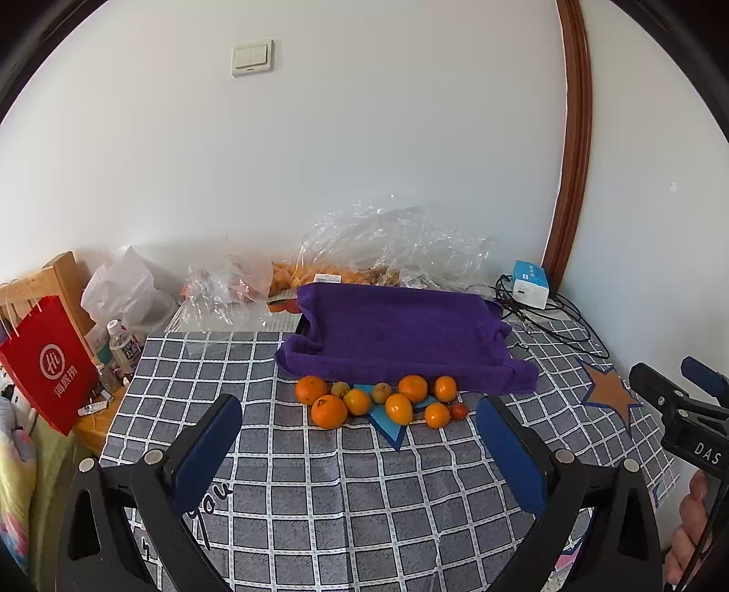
Input: Compared to the spot at pixel (351,477), how much farther from the lens is the spot at pixel (264,144)? (in centimetres) Answer in JSON.
Output: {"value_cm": 22.5}
Input: If I drew a straight line from the spot at pixel (522,161) to the spot at pixel (250,302), how long would it be? (in centimetres) Answer in JSON.
Output: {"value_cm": 70.5}
Input: Depth estimate for the spot at pixel (583,348), please. (in centimetres) Answer in JSON.
Output: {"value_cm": 44.9}
Input: How far apart are the spot at pixel (583,348) and the spot at pixel (342,229) in real space, point to point? (in centimetres) Answer in JSON.
Output: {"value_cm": 57.4}
